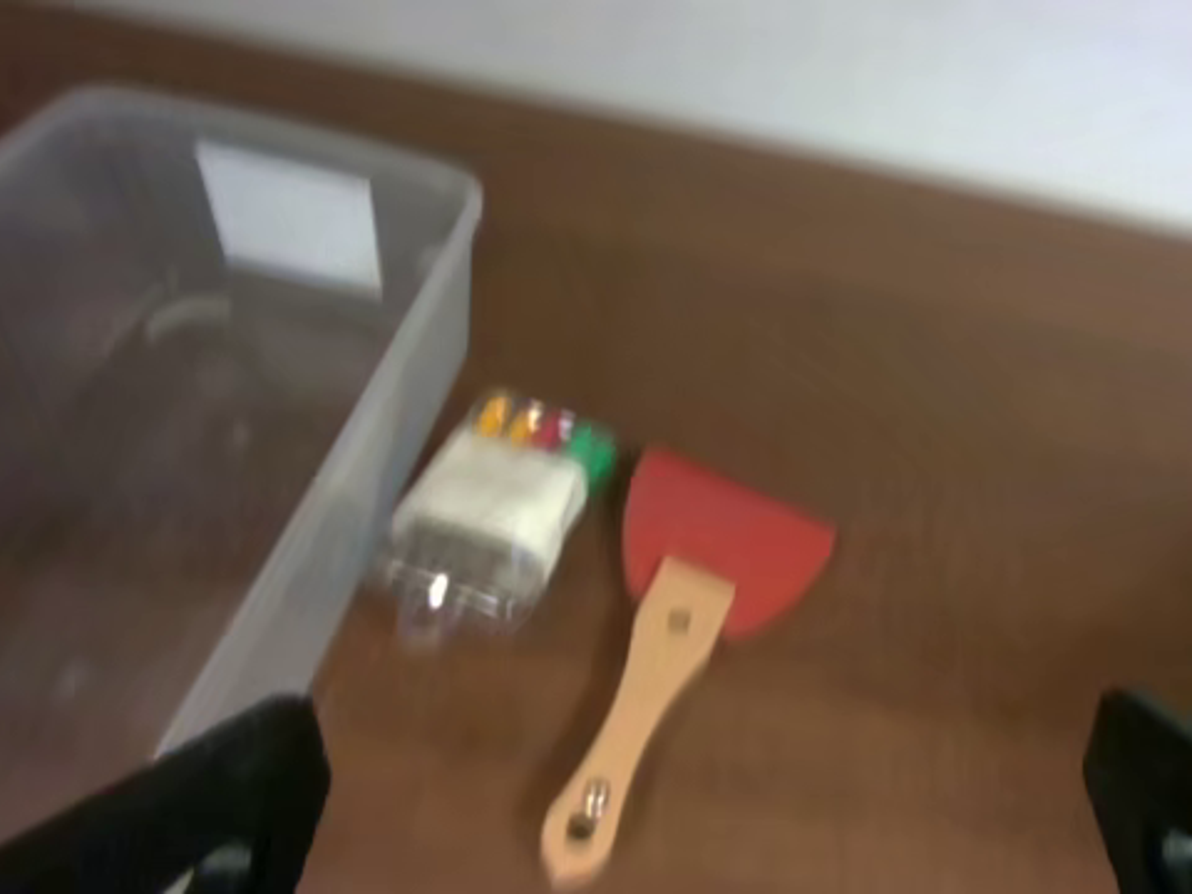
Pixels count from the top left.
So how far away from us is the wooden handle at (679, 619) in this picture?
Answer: ~33.8 cm
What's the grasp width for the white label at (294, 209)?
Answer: ~8.4 cm
